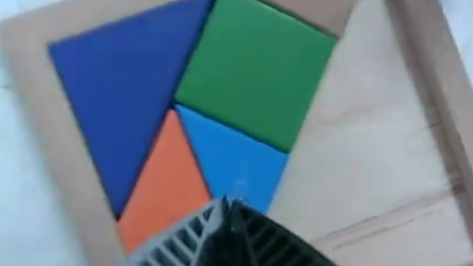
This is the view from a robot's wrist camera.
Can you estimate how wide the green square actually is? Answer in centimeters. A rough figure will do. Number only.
4
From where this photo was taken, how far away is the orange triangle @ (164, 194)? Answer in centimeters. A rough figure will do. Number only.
14
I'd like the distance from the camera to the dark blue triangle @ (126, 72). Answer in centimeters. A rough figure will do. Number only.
14
